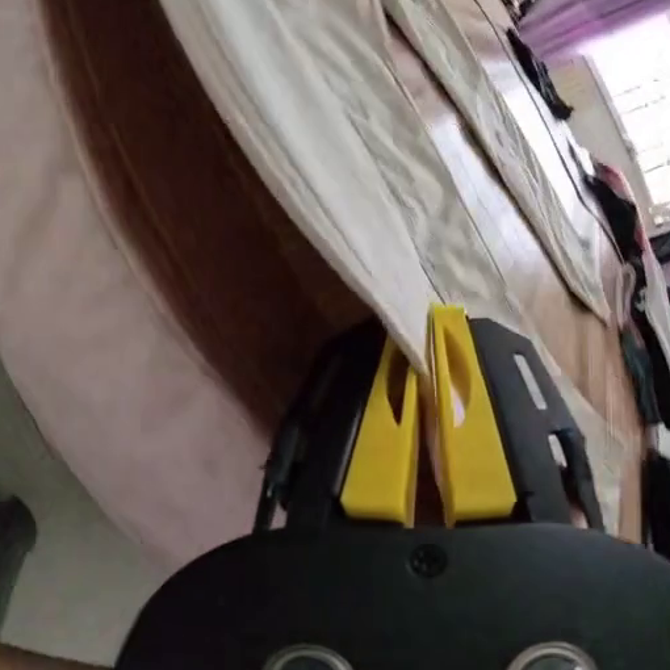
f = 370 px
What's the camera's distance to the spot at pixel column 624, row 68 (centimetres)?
229.9 cm
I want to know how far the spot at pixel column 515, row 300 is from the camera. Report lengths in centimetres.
34.9 cm
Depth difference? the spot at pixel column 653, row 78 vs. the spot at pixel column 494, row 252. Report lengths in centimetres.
183.4 cm
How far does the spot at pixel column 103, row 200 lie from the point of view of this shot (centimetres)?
14.0 cm
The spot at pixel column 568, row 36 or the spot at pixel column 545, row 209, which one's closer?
the spot at pixel column 545, row 209
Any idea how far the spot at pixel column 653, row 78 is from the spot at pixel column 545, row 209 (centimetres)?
409.5 cm
